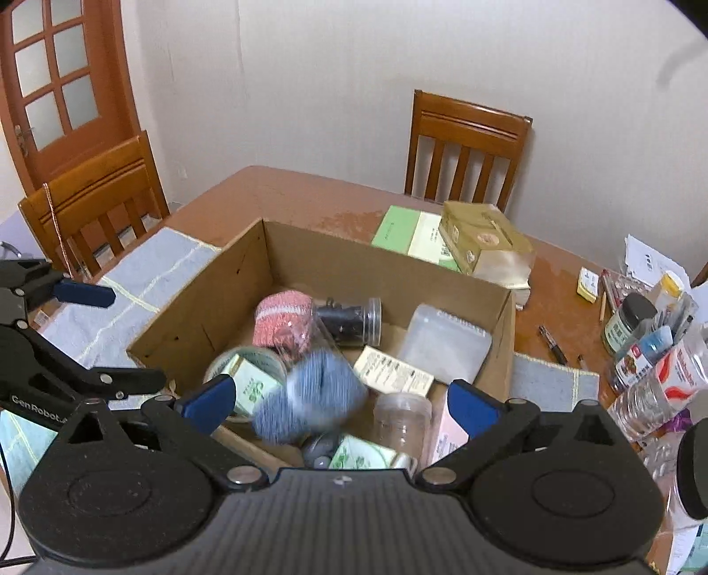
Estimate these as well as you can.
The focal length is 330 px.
Which one is deeper in the image, the blue knitted sock roll seen at (310, 398) or the brown cardboard box seen at (199, 305)?

The brown cardboard box

Estimate depth: the green tissue pack seen at (250, 383). I need it in cm. No need to be exact. Say it as you would aloud.

Twenty-five centimetres

Compute the depth of the spot at pixel (317, 143) in camera coordinates. I need it in cm. No need to be exact. Say it as you would aloud.

One hundred thirteen centimetres

Depth to the spot at pixel (598, 167), please. I need it in cm. No need to be exact. Say it as you would aloud.

Seventy-three centimetres

